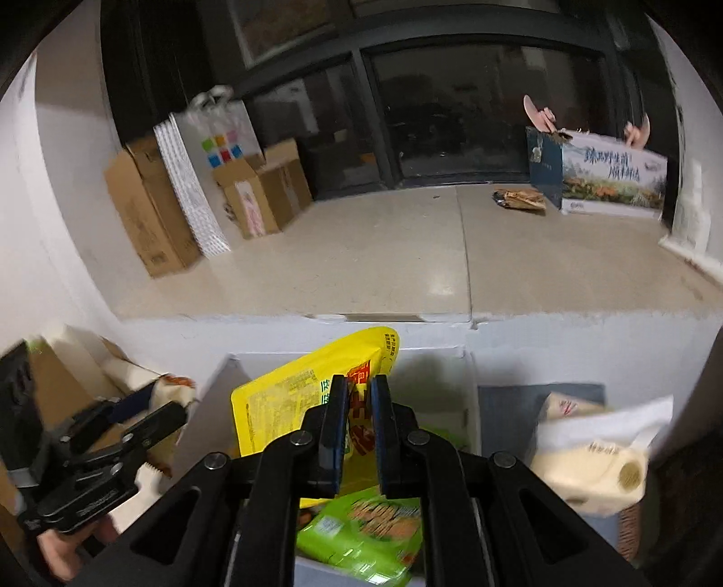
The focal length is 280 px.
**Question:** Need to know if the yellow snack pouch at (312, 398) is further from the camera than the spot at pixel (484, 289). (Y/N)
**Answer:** N.

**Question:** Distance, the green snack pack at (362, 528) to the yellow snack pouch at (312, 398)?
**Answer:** About 9.9 cm.

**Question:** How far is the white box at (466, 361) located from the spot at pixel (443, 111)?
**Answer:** About 65.3 cm.

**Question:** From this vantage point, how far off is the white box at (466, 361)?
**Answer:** About 25.1 cm.

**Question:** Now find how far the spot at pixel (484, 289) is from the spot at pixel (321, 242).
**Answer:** About 32.5 cm.

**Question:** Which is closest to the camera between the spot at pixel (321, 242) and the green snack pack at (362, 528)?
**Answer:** The green snack pack at (362, 528).

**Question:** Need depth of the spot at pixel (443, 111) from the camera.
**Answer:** About 55.3 cm.

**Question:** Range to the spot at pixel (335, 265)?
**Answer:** About 42.3 cm.

